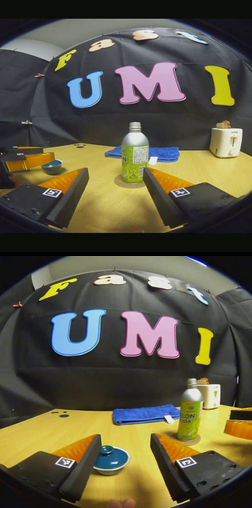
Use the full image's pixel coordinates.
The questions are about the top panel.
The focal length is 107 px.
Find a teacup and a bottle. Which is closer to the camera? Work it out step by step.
Teacup: at (51, 167), depth ≈ 27.0 cm
Bottle: at (134, 157), depth ≈ 22.6 cm
Comparison: 22.6 < 27.0
Closer: bottle
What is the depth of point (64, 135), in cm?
79.1
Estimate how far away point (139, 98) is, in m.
0.555
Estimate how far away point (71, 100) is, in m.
0.699
